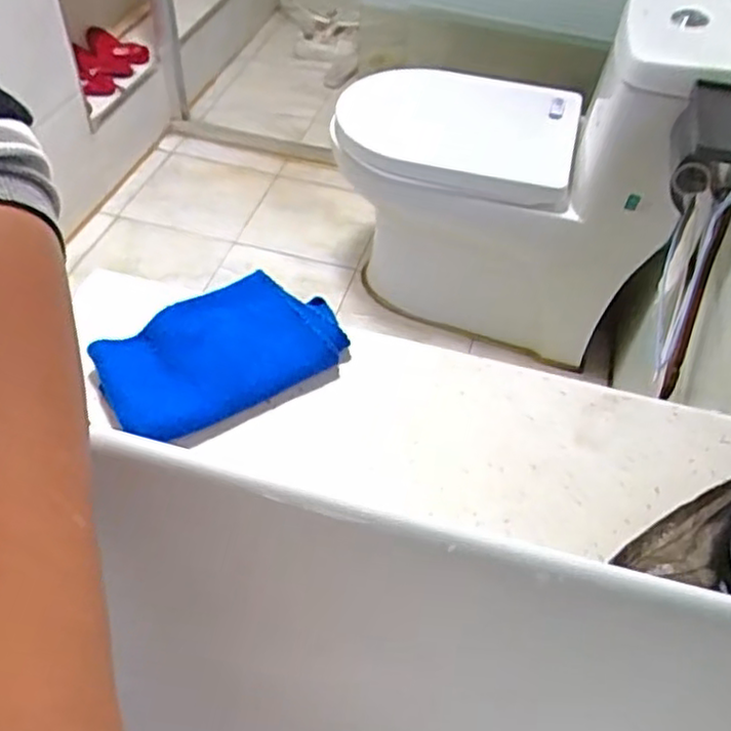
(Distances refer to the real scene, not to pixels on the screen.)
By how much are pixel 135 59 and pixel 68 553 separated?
68.56 inches

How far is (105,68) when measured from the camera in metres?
1.667

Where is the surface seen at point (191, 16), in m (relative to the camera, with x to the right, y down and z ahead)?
(-0.499, -0.999, 2.091)

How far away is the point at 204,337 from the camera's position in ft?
1.527

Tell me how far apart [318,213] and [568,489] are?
56.57 inches

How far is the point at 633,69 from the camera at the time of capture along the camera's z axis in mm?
1102

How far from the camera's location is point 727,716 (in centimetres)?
25.3

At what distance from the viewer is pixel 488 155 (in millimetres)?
1464

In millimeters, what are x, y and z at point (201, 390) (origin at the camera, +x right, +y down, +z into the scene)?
(-100, 15, 448)

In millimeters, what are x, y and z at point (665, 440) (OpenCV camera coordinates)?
(188, 47, 453)

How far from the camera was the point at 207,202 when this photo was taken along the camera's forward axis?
1.707 metres

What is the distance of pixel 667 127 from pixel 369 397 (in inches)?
33.42

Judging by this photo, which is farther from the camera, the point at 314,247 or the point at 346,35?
the point at 346,35

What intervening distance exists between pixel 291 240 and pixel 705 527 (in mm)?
1392

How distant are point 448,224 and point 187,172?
2.605ft

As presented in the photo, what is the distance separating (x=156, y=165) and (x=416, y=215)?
84.2cm

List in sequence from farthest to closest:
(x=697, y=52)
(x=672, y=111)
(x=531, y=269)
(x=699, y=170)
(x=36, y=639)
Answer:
1. (x=531, y=269)
2. (x=697, y=52)
3. (x=672, y=111)
4. (x=699, y=170)
5. (x=36, y=639)

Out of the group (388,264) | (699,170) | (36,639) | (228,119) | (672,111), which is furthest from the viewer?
(228,119)

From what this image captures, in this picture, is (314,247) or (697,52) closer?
(697,52)

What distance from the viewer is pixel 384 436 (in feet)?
1.487

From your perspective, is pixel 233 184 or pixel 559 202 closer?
pixel 559 202

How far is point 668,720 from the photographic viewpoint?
260mm

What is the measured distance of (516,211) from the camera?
1.267 meters
